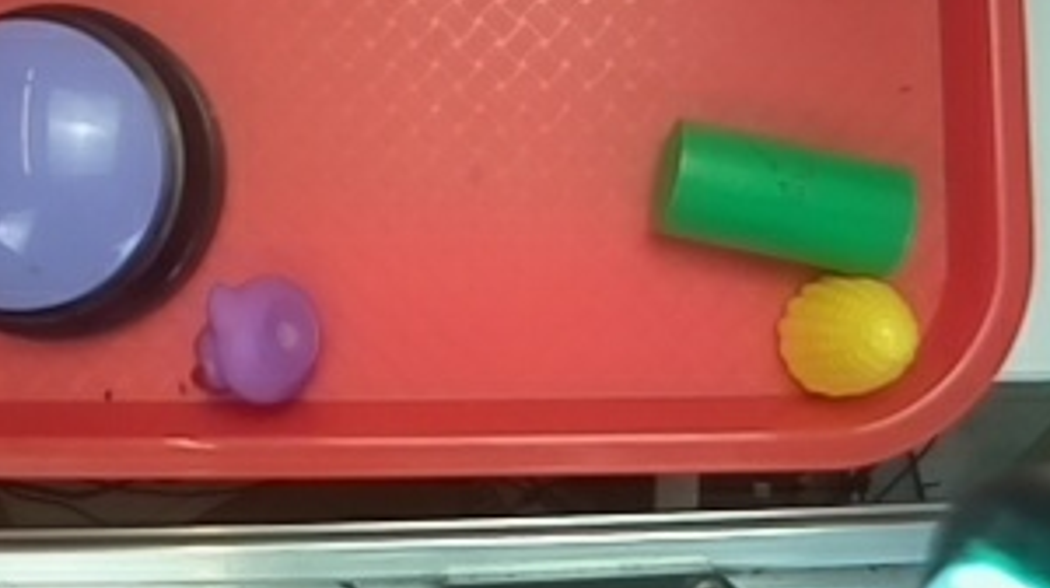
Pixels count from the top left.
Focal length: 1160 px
Along the camera's viewing axis, the purple-blue button is 28.4 cm out.
The purple curved toy @ (260,337) is approximately 3.1 cm in width.
A string stretched from the small dark-green cylinder @ (785,197) to the yellow corn-shaped toy @ (852,337) would measure 3.9 cm.
From where the picture was taken, the metal rail is about 29.8 cm away.
